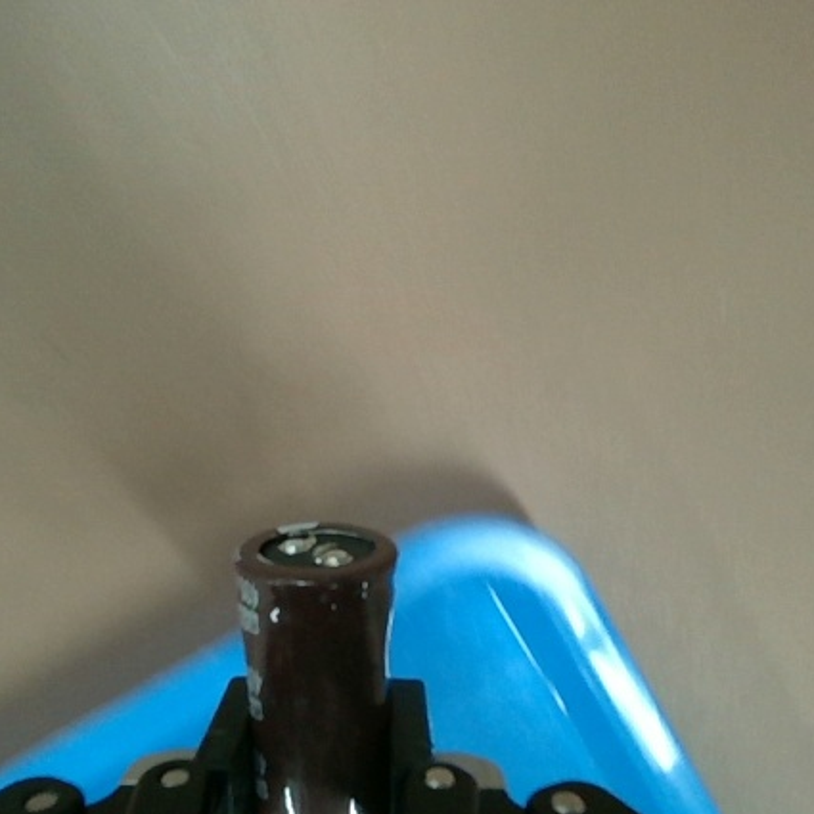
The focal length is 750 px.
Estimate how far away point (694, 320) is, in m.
0.218
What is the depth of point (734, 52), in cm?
20.4
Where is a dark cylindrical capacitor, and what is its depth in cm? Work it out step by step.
Pixel: (313, 579)
Edge pixels: (249, 701), (384, 701)
Span in the image = 384 - 249 = 135 px
Physical span ≈ 2.5 cm
Distance = focal length × physical span / span in the image = 750 × 2.5 / 135 = 13.9 cm
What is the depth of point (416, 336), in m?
0.216
